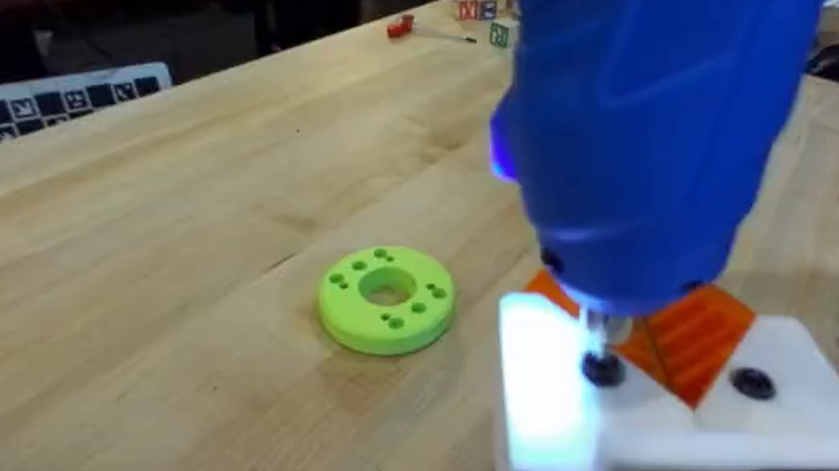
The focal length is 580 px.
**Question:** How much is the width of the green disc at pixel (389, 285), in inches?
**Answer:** 3.4

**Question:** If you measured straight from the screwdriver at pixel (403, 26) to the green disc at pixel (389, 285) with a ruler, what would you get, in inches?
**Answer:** 21.5

